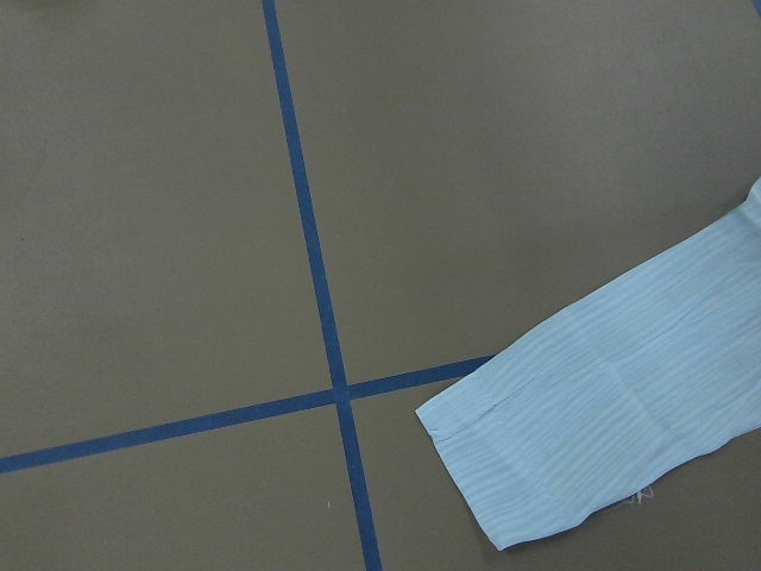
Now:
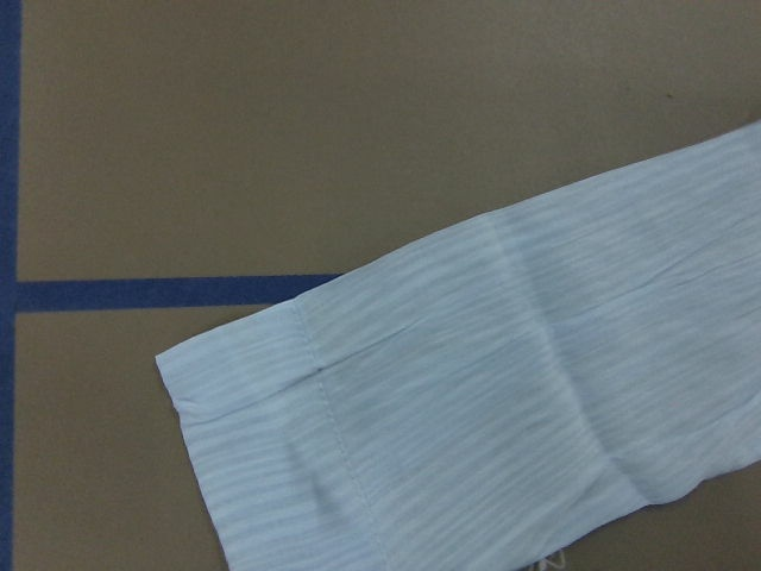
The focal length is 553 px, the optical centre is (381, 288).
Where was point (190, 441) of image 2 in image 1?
[440, 450]
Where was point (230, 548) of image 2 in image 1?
[469, 500]
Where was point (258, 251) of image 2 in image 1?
[451, 351]
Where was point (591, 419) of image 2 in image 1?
[651, 411]
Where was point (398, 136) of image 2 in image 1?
[510, 276]
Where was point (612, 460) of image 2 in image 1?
[669, 433]
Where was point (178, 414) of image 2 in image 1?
[431, 437]
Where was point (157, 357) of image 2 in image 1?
[416, 410]
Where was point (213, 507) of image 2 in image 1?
[457, 481]
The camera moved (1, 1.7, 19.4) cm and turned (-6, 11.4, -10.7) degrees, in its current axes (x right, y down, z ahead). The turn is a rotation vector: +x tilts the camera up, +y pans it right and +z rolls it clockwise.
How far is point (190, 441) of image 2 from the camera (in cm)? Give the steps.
Match in image 1: (440, 450)
Lens distortion: small
Without the rotation = (440, 450) rotated by (6, -11.4, 10.7) degrees = (305, 387)
Shift in x = 305 - 190 = 115 px
Pixels from centre = 305 - 381 = -76 px
Depth = (focal length * move right - pixels from centre * move ahead) / shift = (553 * 1 - (-76) * 19.4) / 115 = (553 - (-1474.4)) / 115 = 2027.4 / 115 = 17.6 cm
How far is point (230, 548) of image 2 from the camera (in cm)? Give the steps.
Match in image 1: (469, 500)
Lens distortion: small
Without the rotation = (469, 500) rotated by (6, -11.4, 10.7) degrees = (324, 437)
Shift in y = 437 - 548 = -111 px
Pixels from centre = 437 - 288 = 149 px
Depth = (focal length * move down - pixels from centre * move ahead) / shift = (553 * 1.7 - 149 * 19.4) / (-111) = (940.1 - 2890.6) / (-111) = -1950.5 / (-111) = 17.6 cm
